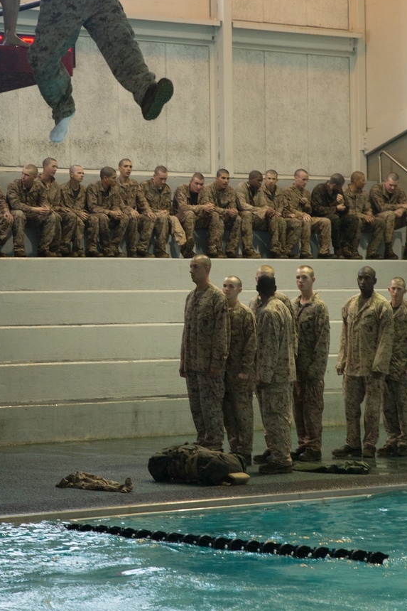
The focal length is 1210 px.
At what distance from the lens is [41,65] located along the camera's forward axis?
5.97 metres

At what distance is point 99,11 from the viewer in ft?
19.3

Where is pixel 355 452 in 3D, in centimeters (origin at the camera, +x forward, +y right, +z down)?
(1229, 152, 147)

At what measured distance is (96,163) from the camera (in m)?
19.3

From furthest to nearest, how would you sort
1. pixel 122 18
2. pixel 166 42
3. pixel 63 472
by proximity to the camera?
1. pixel 166 42
2. pixel 63 472
3. pixel 122 18

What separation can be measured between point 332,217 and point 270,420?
25.4ft

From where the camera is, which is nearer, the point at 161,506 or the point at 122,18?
the point at 122,18

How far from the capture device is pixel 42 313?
14.3 meters

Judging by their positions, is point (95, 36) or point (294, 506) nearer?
point (95, 36)

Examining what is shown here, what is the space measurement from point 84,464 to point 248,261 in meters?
5.84

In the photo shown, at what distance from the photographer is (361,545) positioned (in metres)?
8.38

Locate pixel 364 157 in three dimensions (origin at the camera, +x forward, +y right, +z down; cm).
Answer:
(2163, 288, -265)

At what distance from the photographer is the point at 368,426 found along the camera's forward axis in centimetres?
1211

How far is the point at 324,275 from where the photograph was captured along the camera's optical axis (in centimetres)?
1696

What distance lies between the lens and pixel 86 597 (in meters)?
6.98

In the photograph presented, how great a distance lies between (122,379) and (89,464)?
2885 millimetres

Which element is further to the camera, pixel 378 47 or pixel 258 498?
pixel 378 47

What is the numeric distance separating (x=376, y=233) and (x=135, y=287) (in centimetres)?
472

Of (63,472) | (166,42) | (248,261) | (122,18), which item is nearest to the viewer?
(122,18)

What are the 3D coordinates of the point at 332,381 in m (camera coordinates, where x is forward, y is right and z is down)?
(16.05, 1.69, 0.99)

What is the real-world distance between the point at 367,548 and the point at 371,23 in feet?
48.8

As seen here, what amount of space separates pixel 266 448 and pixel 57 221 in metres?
4.93

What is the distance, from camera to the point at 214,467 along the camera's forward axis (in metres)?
10.2
